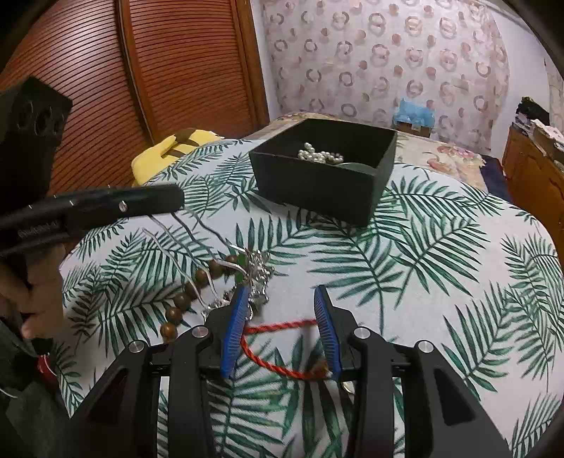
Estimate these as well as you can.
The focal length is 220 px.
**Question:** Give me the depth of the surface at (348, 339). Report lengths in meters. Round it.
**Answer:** 0.07 meters

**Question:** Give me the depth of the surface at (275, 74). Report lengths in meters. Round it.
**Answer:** 1.78 meters

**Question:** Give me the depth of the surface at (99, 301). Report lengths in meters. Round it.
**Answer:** 0.17 meters

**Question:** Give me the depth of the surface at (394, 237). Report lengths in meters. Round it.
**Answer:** 0.17 meters

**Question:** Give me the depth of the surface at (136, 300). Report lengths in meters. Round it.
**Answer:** 0.17 meters

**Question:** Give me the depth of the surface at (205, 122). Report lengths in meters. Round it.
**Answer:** 0.95 meters

